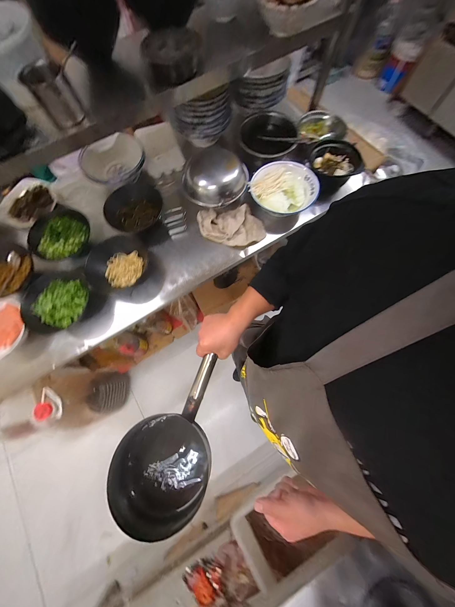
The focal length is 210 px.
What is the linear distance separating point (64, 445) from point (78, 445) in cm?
8.2

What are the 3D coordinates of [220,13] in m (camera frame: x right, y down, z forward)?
(-0.019, -0.753, 0.542)

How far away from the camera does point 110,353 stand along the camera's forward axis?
107.6cm

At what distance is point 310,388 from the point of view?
21.9cm

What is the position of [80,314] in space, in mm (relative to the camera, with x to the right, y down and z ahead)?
(-434, 32, 614)

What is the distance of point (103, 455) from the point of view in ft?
4.778

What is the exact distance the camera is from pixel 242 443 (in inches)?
54.44

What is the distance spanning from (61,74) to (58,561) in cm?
213.4

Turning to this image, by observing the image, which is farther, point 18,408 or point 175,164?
point 18,408

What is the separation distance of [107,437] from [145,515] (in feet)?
4.759

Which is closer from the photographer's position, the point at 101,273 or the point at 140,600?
the point at 101,273

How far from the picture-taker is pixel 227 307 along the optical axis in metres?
1.089

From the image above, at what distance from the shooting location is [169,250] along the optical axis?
723 millimetres

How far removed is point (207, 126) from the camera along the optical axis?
2.421 feet

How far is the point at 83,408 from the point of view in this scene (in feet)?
3.618

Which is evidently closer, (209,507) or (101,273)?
(101,273)

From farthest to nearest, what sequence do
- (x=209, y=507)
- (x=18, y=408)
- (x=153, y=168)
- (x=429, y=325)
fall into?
(x=209, y=507) > (x=18, y=408) > (x=153, y=168) > (x=429, y=325)

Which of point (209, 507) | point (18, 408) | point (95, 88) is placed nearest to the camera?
point (95, 88)

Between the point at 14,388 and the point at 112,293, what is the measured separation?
40.1cm

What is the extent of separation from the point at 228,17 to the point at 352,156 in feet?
1.728

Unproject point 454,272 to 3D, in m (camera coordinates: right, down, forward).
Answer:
(0.144, -0.020, 0.132)

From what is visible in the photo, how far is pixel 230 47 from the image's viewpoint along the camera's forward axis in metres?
0.629

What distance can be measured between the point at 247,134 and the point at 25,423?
5.527 ft
